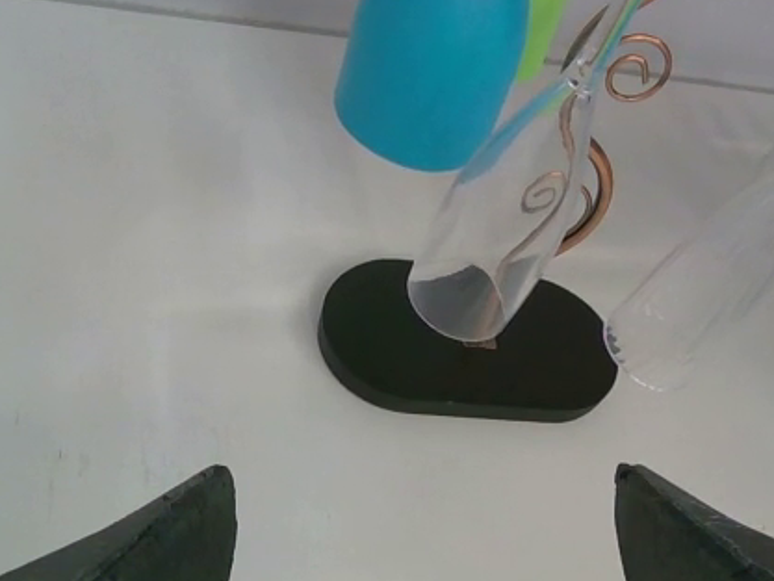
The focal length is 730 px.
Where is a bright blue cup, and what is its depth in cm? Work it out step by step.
Location: (438, 34)
Endpoints: (352, 27), (514, 70)
Size in the image = √((514 - 352)² + (70 - 27)²) = 168 px
Actual size ≈ 7.3 cm
Distance from the camera = focal length × actual size / size in the image = 730 × 7.3 / 168 = 31.7 cm
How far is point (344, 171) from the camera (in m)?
0.583
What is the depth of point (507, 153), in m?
0.274
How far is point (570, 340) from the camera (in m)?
0.531
